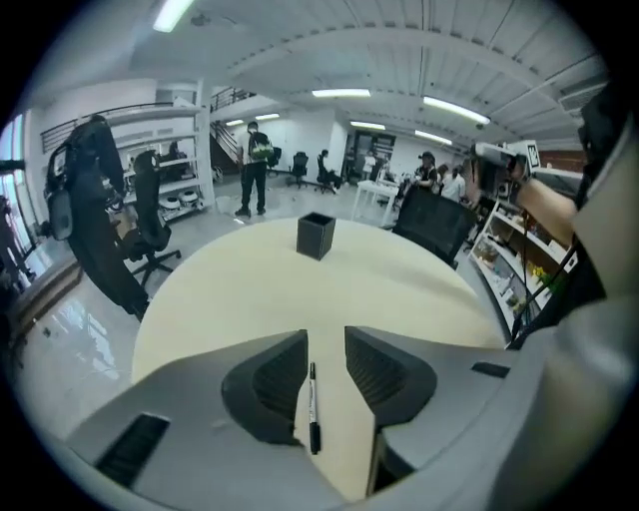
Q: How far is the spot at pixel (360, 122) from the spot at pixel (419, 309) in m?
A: approx. 5.96 m
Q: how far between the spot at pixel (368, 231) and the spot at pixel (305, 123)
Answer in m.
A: approx. 5.38 m
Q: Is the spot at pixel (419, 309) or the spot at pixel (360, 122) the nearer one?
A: the spot at pixel (419, 309)
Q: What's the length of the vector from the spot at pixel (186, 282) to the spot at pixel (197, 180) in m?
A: approx. 3.25 m
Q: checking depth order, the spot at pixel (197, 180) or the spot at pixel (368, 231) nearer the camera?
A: the spot at pixel (368, 231)
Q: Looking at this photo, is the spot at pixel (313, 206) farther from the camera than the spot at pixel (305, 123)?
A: no
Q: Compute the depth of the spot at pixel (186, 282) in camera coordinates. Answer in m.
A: approx. 0.31 m
